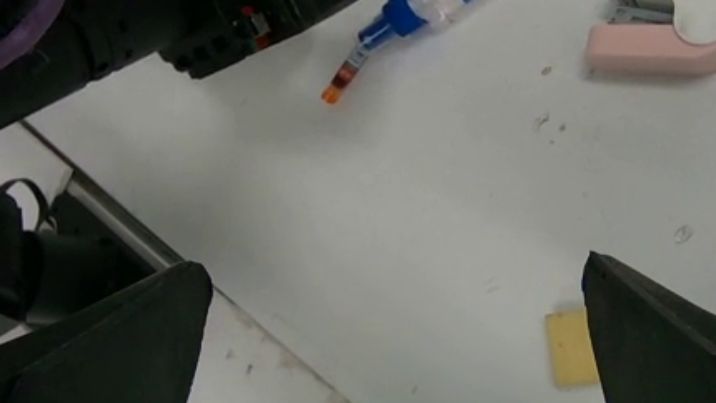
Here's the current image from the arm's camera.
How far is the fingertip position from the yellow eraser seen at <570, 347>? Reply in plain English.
Around 170mm to the yellow eraser seen at <570, 347>.

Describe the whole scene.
A marked white surface fills most of the view, with dark gripper fingers at the lower left and lower right. A yellow block sits partly behind the right finger, and a pink object lies at the upper right. Black equipment and a blue item with an orange tip are near the top.

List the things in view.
Two dark gripper fingers, a yellow block, a pink object, a clear and blue item with an orange tip, and some black equipment.

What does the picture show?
A robot gripper's dark fingers reach over a scuffed white surface with a few small objects on it.

